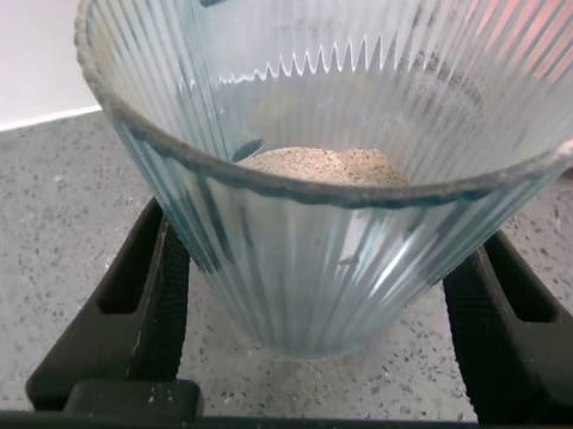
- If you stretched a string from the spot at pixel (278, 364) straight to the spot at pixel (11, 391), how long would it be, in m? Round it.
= 0.15
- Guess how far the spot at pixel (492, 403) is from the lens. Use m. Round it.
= 0.08
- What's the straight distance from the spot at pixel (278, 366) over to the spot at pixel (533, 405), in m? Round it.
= 0.15
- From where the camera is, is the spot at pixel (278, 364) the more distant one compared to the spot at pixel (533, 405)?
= Yes.
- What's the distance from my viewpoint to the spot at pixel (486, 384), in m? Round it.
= 0.09
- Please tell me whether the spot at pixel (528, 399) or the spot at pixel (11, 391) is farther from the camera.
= spot at pixel (11, 391)
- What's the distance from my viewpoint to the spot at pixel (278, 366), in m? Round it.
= 0.20
